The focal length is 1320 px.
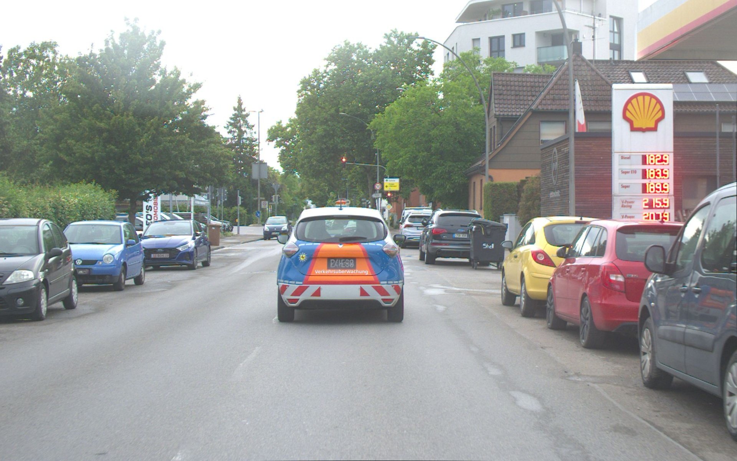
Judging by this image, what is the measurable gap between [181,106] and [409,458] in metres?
43.2

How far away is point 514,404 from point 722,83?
187ft

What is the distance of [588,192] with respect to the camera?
131ft

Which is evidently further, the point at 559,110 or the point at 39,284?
the point at 559,110

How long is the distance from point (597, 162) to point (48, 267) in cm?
2406

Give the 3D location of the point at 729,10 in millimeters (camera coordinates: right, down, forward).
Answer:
(6492, -3825, 23527)

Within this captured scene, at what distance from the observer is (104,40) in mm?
51576

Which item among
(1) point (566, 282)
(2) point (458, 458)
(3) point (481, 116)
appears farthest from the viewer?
(3) point (481, 116)

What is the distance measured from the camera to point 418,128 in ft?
236

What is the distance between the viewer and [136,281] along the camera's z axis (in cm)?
2727

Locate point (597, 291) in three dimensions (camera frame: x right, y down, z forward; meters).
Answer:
(2.57, 0.72, 14.55)

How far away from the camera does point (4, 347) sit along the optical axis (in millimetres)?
15447

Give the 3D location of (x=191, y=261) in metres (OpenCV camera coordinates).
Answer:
(-4.91, 0.99, 37.01)

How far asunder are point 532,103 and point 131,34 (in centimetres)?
2161

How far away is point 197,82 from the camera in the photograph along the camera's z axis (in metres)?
51.1

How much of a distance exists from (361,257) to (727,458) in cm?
893

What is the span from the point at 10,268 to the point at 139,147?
3163cm

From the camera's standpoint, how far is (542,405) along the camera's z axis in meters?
10.5

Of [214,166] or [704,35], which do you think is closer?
[704,35]

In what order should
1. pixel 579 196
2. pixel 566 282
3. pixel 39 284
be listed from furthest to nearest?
pixel 579 196 → pixel 39 284 → pixel 566 282

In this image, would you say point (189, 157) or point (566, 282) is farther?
point (189, 157)

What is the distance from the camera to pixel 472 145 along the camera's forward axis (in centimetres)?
7169

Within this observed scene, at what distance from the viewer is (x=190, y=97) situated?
51.3m
